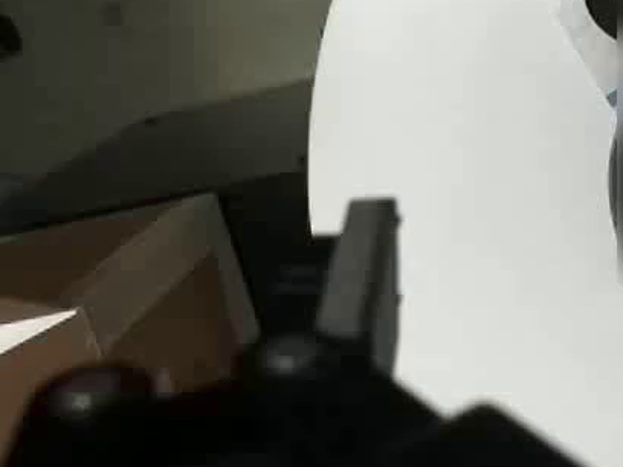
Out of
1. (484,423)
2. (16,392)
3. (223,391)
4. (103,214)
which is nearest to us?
(484,423)

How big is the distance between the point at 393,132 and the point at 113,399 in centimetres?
74.0

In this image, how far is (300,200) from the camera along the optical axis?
118.5cm

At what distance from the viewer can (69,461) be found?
10.7cm

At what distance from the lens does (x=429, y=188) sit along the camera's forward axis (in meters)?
0.849

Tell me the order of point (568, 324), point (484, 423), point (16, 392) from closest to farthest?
1. point (484, 423)
2. point (568, 324)
3. point (16, 392)

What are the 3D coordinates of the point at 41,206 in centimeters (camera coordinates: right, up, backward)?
(-32.4, 3.6, -144.6)

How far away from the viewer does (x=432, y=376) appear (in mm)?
905

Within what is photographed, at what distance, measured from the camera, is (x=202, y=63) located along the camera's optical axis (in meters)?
1.795

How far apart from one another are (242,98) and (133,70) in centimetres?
18.6

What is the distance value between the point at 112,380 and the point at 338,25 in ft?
2.406

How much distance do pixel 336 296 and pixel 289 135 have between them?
1.272 m

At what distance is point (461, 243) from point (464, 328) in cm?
7.1

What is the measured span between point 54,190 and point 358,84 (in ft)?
2.567

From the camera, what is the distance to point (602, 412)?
2.844 ft

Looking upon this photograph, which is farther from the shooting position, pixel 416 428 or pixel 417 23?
pixel 417 23

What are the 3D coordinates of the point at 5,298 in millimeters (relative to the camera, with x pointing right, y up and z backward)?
(-262, -53, -1045)

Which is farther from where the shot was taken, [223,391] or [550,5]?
[550,5]

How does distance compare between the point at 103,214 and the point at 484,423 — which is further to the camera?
the point at 103,214

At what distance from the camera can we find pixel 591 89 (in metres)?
0.774

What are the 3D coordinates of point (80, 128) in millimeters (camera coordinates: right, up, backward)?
(-373, 176, -1914)

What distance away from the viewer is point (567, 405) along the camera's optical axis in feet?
2.870

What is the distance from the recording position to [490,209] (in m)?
0.838
